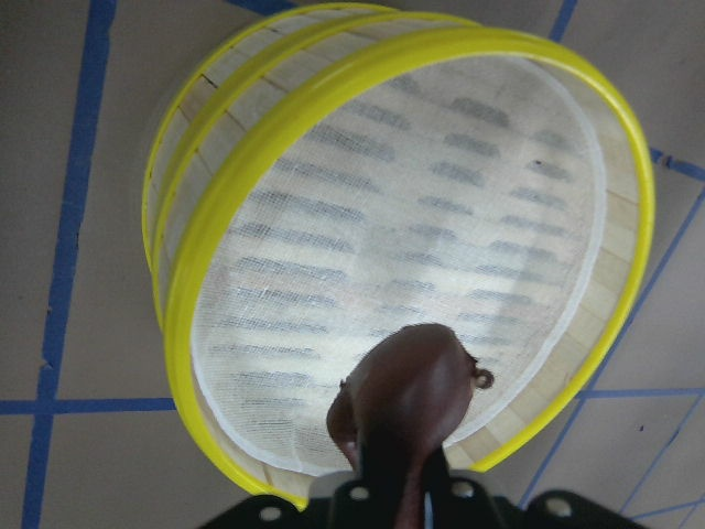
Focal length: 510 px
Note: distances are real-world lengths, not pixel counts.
| pixel (136, 116) to pixel (187, 222) straight line | 10.5 cm |
| farther from camera (pixel (187, 222) vs pixel (136, 116)) | Pixel (136, 116) |
| distance camera to pixel (483, 202) | 23.9 cm |
